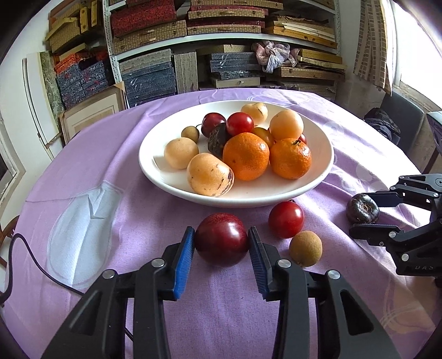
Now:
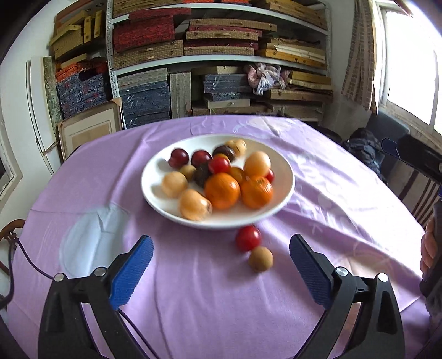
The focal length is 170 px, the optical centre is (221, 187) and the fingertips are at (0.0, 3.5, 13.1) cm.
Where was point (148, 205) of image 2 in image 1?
[147, 180]
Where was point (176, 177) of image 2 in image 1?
[183, 142]
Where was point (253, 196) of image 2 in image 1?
[288, 162]
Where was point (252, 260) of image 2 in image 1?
[297, 249]
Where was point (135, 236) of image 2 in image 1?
[128, 221]
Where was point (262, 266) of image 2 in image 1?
[309, 258]
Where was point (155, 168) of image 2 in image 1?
[158, 137]
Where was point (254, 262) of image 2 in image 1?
[300, 252]
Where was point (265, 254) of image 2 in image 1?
[314, 241]
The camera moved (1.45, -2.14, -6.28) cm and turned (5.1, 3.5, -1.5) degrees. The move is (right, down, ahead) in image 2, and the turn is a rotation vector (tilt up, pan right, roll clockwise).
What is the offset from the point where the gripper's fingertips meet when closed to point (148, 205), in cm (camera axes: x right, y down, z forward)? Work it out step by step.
Match in image 1: (147, 180)
Lens distortion: too large to triangulate
Depth ≈ 25.4 cm
Right of the camera ≈ -11.8 cm
Down from the camera ≈ 2.8 cm
From the fingertips = (right, down, depth) − fingertips = (-11.8, 2.8, 25.4) − (0.0, 3.5, 13.1) = (-11.8, -0.7, 12.3) cm
Between the fingers? no
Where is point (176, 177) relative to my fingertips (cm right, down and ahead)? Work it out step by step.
Match in image 1: (183, 142)
Lens distortion: small
Without the rotation = (183, 142) rotated by (-5.1, -3.5, 1.5) degrees = (174, 156)
Shift in y = 156 − 177 = -21 px
Pixels from centre = 156 − 187 = -31 px
Depth = (focal length × move down − pixels from centre × move ahead) / shift = (170 × (-2.14) − (-31) × (-6.28)) / (-21) = (-363.8 − 194.68) / (-21) = -558.48 / (-21) = 26.6 cm
Right of the camera ≈ -7.3 cm
Down from the camera ≈ -1.7 cm
From the fingertips = (right, down, depth) − fingertips = (-7.3, -1.7, 26.6) − (0.0, 3.5, 13.1) = (-7.3, -5.2, 13.5) cm
Between the fingers? no
